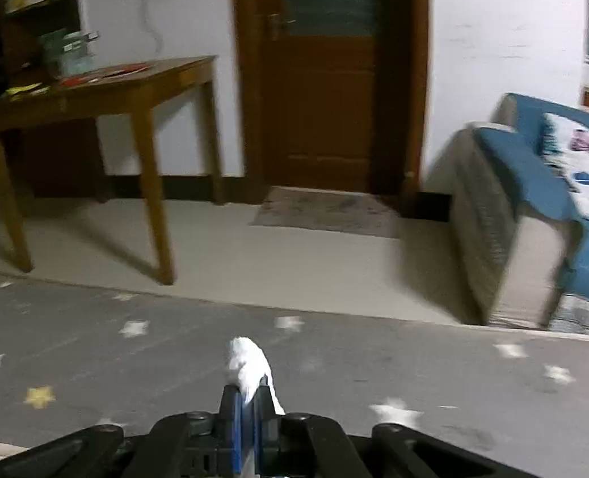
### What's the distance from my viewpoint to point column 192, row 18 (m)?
1.759

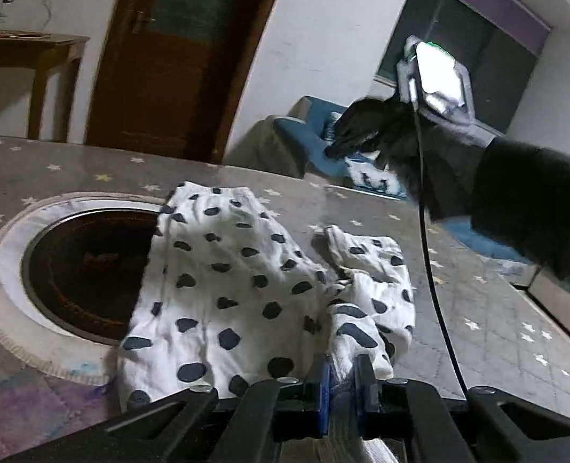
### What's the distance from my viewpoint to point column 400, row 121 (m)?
0.369

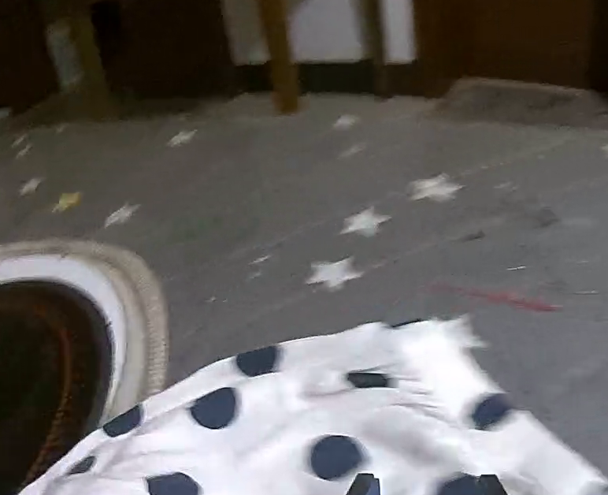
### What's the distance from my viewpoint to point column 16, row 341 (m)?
0.313

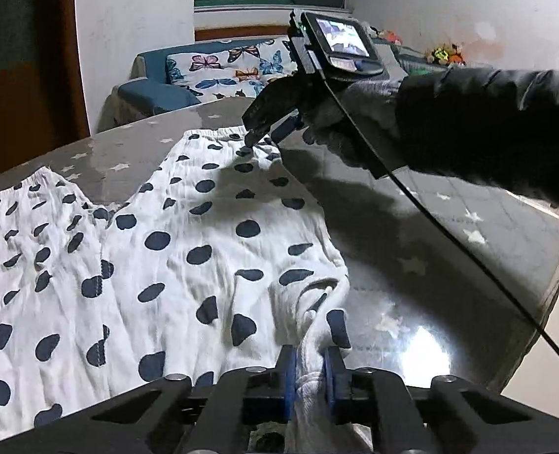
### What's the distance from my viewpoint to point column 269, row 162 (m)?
0.417

